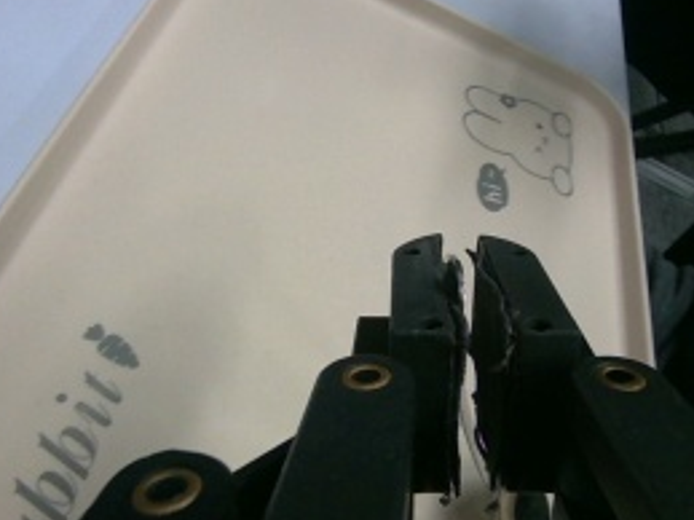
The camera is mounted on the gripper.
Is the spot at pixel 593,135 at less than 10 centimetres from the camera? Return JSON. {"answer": false}
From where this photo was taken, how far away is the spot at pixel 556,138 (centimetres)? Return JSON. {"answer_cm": 33.6}
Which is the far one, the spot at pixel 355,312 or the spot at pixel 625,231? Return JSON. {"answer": "spot at pixel 625,231"}
